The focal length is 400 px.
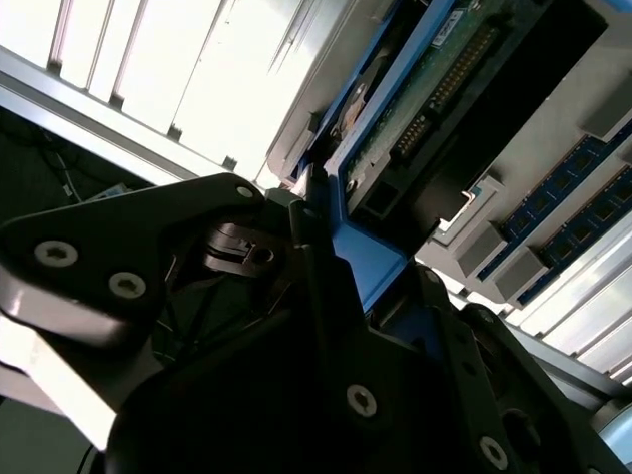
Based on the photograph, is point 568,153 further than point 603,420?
No

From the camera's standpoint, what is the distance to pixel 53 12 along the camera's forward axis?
0.224 meters

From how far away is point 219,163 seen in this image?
0.265m

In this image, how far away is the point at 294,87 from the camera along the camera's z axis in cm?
23.9

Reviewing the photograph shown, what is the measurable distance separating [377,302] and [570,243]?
0.187 metres

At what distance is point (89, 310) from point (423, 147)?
10.0 cm

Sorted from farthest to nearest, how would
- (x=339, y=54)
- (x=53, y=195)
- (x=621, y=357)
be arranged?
1. (x=53, y=195)
2. (x=621, y=357)
3. (x=339, y=54)

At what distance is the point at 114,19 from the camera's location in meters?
0.225

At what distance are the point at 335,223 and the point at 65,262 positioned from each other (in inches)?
3.12

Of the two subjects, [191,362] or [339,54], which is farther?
[339,54]

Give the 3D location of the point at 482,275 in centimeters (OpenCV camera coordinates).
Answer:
(10.8, 2.5, 25.8)

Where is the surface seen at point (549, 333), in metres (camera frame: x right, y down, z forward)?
(0.190, 0.078, 0.321)

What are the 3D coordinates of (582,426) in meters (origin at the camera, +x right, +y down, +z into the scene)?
(0.060, 0.042, 0.088)

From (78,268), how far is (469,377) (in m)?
0.078

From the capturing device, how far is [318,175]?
15.5 centimetres

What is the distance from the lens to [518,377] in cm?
10.1

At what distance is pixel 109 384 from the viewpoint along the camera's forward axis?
0.064 metres

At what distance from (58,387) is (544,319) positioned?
337 mm

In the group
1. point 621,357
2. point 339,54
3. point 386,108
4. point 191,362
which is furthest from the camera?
point 621,357

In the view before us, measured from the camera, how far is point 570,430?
8.5 centimetres

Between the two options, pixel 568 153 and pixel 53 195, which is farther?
pixel 53 195

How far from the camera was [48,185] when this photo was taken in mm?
1189

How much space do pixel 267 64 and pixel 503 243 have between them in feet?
0.593
